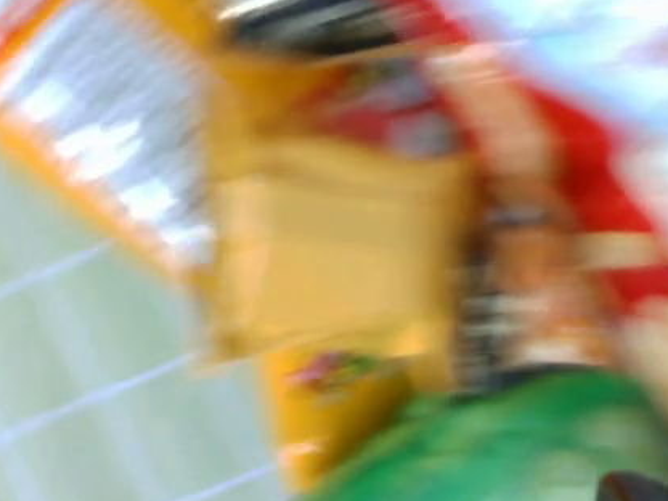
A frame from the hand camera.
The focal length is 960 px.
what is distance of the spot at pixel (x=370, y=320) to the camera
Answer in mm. 241 mm.
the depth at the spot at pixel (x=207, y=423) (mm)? 313 mm.
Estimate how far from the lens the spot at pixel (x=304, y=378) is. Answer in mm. 261 mm.
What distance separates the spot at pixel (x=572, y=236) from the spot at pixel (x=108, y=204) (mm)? 124 mm.
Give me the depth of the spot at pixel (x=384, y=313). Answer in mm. 243 mm.
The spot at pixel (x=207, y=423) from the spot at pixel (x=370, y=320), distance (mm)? 96 mm.
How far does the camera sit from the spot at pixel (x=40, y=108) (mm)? 251 mm.
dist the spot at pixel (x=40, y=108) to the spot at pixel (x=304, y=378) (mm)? 100 mm.
